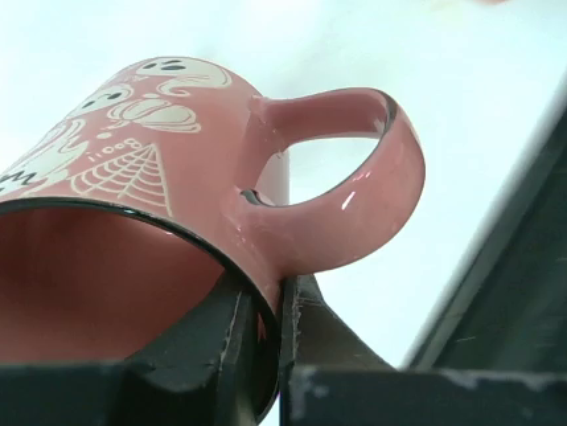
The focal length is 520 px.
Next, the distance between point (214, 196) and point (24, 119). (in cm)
24.4 centimeters.
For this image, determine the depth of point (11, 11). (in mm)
300 millimeters.
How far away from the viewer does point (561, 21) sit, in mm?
346 millimeters.
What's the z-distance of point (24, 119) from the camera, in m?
0.310 meters.
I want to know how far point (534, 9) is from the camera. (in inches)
13.5 inches.
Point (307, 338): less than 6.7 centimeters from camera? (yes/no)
No.
